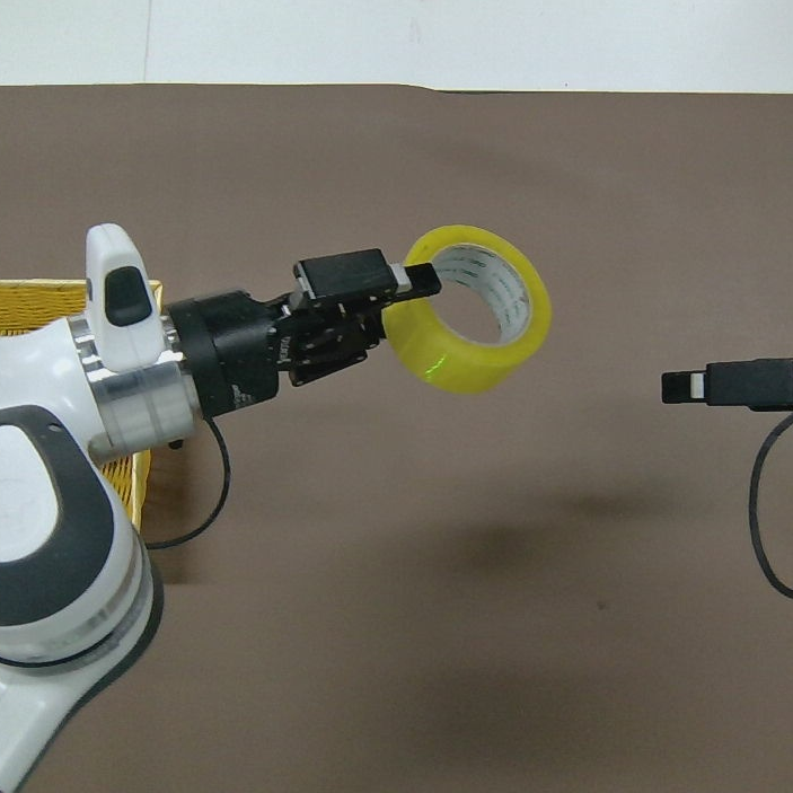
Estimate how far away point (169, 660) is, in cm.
83.0
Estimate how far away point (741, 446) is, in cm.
88.3
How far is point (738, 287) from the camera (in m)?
0.90
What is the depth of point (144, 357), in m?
0.44
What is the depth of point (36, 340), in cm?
43.7
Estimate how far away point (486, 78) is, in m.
0.94
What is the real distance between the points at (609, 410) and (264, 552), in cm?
41.8
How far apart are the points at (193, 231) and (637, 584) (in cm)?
64.7
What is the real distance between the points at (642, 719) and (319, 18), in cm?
89.6
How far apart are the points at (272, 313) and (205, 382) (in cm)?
5.8
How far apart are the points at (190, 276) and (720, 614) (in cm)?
71.0
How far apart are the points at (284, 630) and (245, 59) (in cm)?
67.2
